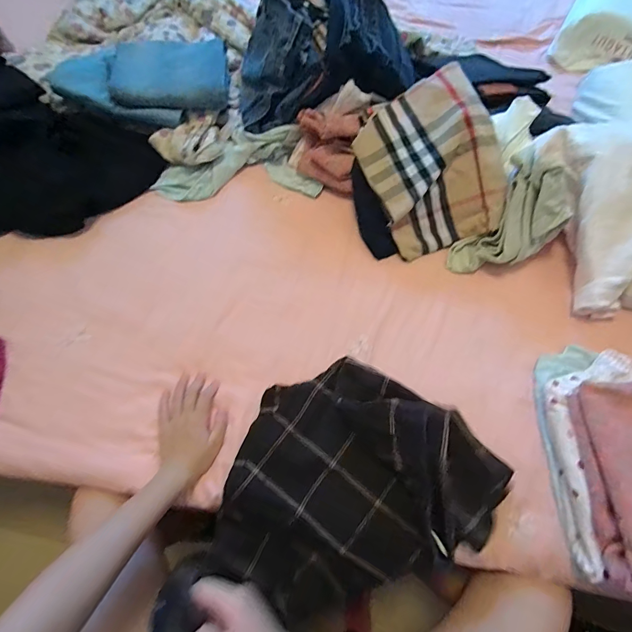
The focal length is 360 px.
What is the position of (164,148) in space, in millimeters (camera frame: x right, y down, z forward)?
(-312, -344, 747)

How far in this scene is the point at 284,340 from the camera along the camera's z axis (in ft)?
1.947

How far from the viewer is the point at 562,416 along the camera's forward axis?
488mm

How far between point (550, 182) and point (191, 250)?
0.610m

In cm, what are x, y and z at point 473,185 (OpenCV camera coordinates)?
(27.4, -22.7, 63.6)

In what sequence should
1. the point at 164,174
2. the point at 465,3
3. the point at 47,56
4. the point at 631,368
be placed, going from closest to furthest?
the point at 631,368 < the point at 164,174 < the point at 47,56 < the point at 465,3

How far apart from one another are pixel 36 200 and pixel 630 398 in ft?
3.410

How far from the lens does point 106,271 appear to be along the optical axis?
650mm

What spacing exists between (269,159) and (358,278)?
1.130 ft

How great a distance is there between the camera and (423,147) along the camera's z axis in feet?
2.076

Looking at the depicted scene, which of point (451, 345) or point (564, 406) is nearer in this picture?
point (564, 406)

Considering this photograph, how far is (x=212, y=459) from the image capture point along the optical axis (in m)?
0.513

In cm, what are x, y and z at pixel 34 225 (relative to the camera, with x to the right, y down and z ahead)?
(-56.7, -18.2, 73.3)

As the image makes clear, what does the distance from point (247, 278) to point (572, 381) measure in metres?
0.531

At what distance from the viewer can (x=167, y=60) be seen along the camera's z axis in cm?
76.1

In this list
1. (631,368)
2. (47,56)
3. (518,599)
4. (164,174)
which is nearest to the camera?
(518,599)

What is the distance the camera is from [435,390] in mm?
559

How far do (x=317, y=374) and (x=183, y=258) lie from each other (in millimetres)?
328

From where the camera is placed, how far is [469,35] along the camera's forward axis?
3.214 ft

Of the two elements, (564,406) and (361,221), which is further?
(361,221)

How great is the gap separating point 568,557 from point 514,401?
195mm

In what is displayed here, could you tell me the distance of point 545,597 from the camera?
45.3 centimetres

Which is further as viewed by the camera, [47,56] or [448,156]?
[47,56]
